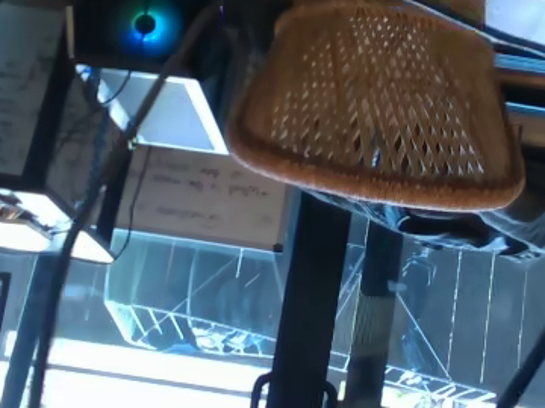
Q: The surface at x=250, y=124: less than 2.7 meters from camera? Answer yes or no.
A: Yes.
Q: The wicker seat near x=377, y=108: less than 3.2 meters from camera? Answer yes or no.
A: Yes.
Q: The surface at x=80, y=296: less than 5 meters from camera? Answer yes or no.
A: Yes.
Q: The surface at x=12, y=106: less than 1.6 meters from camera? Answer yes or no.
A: No.
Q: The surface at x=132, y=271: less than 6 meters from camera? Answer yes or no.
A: Yes.
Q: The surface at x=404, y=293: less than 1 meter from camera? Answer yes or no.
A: No.
